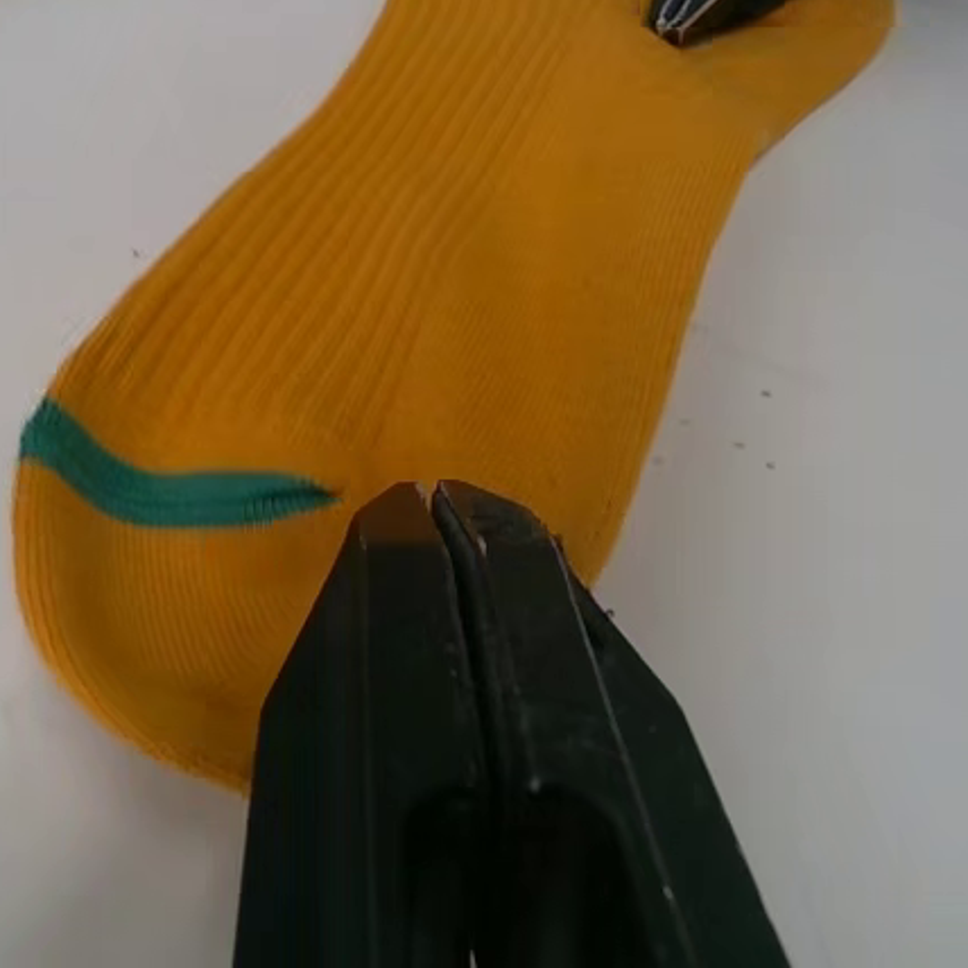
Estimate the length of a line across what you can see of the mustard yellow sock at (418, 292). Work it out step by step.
Real span ≈ 7.0 cm
Endpoints: (256, 170), (641, 459)
Apparent span = √((641 - 256)² + (459 - 170)²) = 481 px
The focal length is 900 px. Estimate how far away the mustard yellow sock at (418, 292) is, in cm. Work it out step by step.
Distance from the camera = focal length · real span / apparent span = 900 · 7.0 / 481 = 13.1 cm
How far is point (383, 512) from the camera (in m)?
0.09
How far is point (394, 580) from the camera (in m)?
0.07
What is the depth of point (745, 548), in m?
0.11
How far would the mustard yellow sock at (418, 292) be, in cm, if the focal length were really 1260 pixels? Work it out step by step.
Distance from the camera = focal length · real span / apparent span = 1260 · 7.0 / 481 = 18.3 cm
